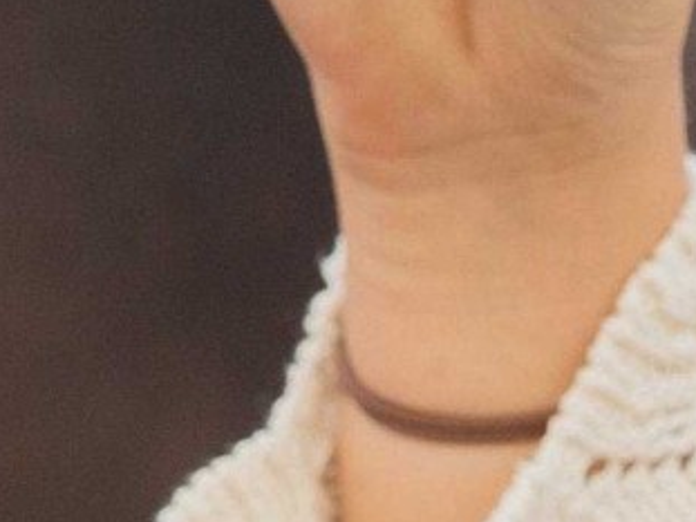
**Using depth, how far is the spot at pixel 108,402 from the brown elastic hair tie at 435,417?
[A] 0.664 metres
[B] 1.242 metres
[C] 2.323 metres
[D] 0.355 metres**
D

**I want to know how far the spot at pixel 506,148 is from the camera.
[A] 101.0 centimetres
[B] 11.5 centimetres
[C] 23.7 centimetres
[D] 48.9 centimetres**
A

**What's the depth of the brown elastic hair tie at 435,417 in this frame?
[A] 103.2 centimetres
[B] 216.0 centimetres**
A

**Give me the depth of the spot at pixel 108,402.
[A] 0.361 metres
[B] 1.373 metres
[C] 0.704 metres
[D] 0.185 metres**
B

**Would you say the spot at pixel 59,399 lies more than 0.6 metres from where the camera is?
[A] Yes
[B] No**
A

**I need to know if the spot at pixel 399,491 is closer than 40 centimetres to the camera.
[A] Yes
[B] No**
B

